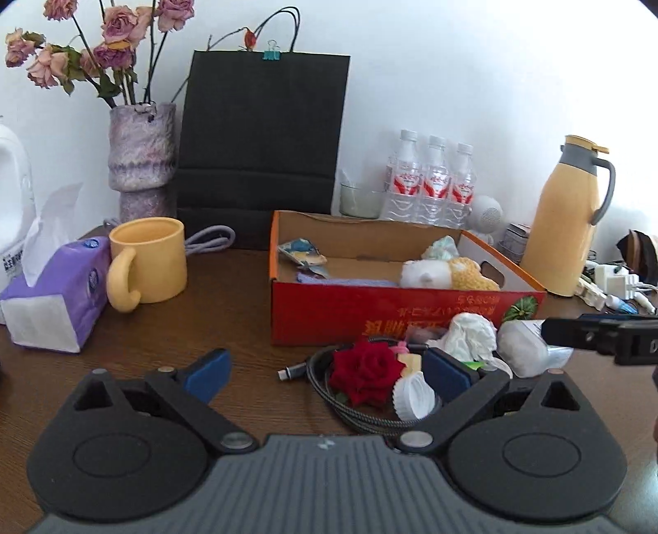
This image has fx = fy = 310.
**Question:** Not the pixel distance, the real one: how far is the surface at (154, 324) from the surface at (509, 247)? Round it. Answer in a sentence.
**Answer:** The actual distance between the surface at (154, 324) and the surface at (509, 247) is close to 71 centimetres.

**Question:** Depth reading at the surface at (252, 64)? Round it. Answer in a sentence.
**Answer:** In this image, the depth of the surface at (252, 64) is roughly 38 centimetres.

**Question:** Which lies at a shorter distance from the camera: the surface at (509, 247) or the surface at (191, 332)? Answer in a sentence.
**Answer:** Comparing the surface at (509, 247) and the surface at (191, 332), the smaller distance from the camera belongs to the surface at (191, 332).

**Question:** What depth does the camera see the surface at (169, 212) at? Round it. Answer in a sentence.
**Answer:** The surface at (169, 212) lies at roughly 50 centimetres from the camera.

**Question:** How far away from the viewer does the surface at (154, 324) sit? Round it. Answer in a sentence.
**Answer:** The image puts the surface at (154, 324) at a depth of 28 centimetres.

**Question:** Please determine how far apart the surface at (169, 212) and the surface at (178, 445) are. Round it. Answer in a sentence.
**Answer:** A straight line from the surface at (169, 212) to the surface at (178, 445) would be 54 centimetres long.

**Question:** Is the surface at (326, 32) nearer the camera than the surface at (178, 445), or is it the reverse? Answer in a sentence.
**Answer:** Of the surface at (178, 445) and the surface at (326, 32), the one nearer the lens is the surface at (178, 445).

